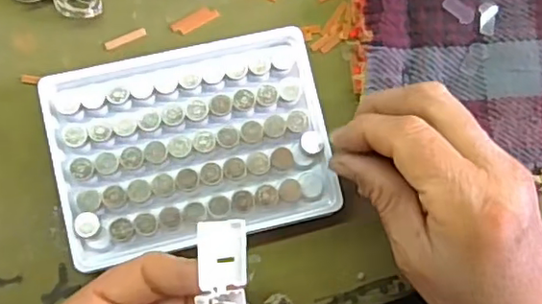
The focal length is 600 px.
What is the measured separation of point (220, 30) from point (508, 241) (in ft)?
0.572

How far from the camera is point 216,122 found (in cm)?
29.5

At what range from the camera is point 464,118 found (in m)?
0.242

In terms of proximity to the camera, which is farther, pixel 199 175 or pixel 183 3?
pixel 183 3

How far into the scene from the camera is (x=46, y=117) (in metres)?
0.283

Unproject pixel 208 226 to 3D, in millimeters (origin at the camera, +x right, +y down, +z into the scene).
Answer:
(-25, 30, 239)

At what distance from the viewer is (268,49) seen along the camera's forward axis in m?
0.301

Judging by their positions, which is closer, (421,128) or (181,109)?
(421,128)

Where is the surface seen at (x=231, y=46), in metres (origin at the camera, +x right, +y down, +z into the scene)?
(-0.020, -0.053, 0.303)

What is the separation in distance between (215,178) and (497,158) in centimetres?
12.5

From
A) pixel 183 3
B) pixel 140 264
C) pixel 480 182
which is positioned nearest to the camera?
pixel 480 182

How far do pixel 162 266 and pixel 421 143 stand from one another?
120mm

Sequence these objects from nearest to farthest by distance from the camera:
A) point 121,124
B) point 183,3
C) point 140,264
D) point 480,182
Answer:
point 480,182
point 140,264
point 121,124
point 183,3

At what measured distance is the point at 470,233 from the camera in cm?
22.3

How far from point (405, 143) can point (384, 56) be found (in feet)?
0.270

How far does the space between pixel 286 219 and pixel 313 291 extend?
0.041 m

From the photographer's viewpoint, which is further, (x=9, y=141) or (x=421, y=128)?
(x=9, y=141)

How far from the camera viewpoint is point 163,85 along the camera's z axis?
11.32 inches

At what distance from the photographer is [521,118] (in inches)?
12.13

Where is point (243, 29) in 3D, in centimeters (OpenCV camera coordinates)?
(-1.4, -6.5, 31.5)

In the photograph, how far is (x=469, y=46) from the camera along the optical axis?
308mm

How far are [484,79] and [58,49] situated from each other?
218 mm

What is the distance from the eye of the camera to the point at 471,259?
0.227m
